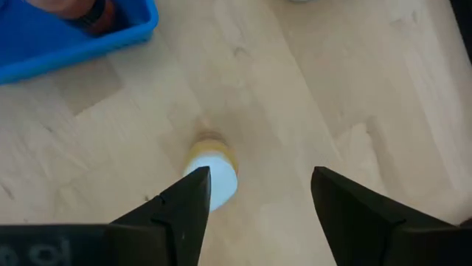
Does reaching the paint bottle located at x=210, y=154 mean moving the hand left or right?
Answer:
For the paint bottle located at x=210, y=154, it's left.
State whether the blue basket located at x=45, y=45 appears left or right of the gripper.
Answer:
Left.
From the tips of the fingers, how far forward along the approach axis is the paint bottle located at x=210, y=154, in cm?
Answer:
Looks like 2.2 centimetres.
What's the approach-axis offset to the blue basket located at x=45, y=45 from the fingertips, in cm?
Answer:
Close to 10.4 centimetres.
